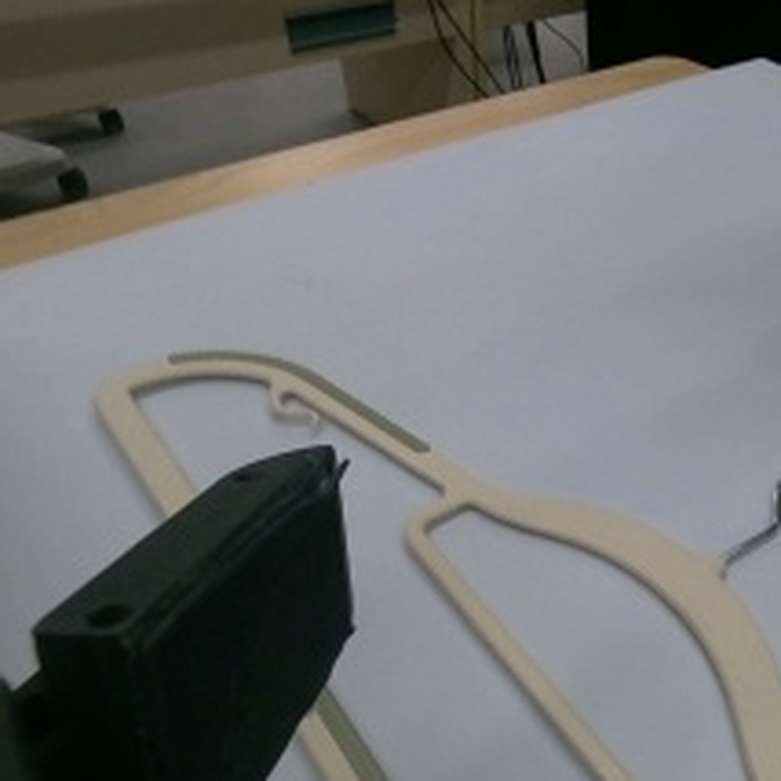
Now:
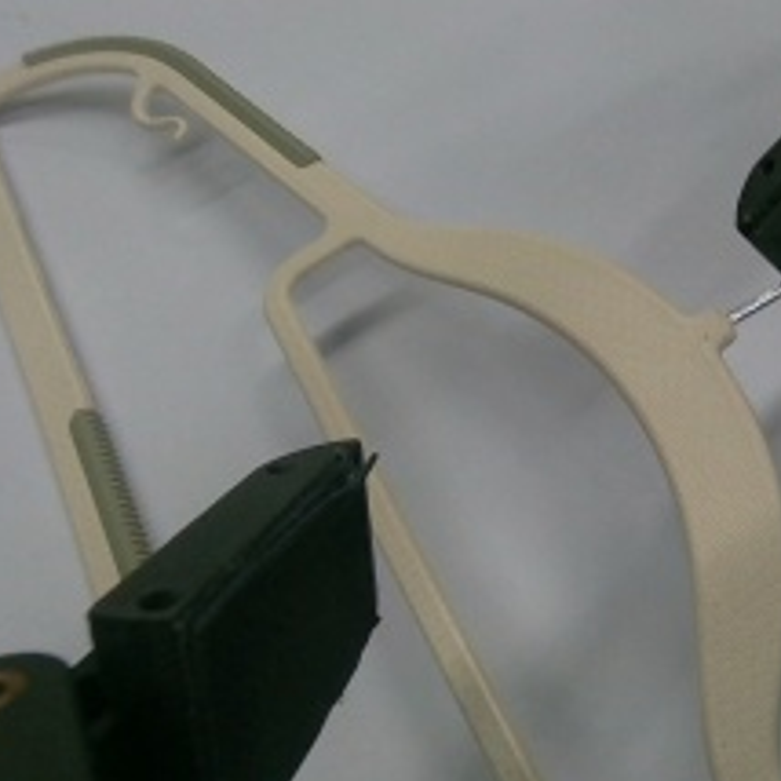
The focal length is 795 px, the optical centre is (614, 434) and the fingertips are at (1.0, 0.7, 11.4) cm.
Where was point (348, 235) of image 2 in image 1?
[462, 499]
